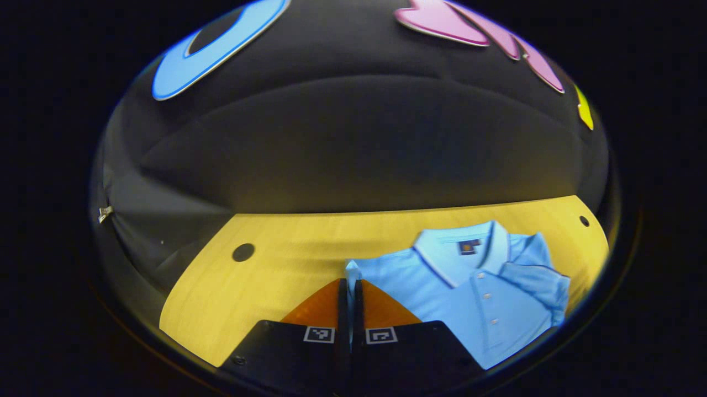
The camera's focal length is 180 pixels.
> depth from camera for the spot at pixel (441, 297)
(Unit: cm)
15.8 centimeters
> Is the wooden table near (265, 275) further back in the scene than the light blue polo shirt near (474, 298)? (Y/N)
Y
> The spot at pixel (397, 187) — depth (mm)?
252 millimeters
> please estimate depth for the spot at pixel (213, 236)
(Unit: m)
0.311 meters
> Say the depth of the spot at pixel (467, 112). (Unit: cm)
15.0 centimeters
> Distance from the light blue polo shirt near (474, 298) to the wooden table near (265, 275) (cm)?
28.1 centimeters
